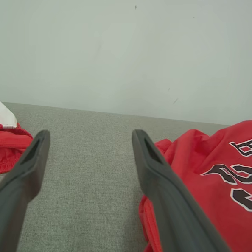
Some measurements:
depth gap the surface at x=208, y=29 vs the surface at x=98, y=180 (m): 0.33
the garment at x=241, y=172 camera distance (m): 0.29
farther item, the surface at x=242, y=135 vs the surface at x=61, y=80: surface at x=61, y=80
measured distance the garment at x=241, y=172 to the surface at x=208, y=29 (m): 0.44
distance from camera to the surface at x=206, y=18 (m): 0.57
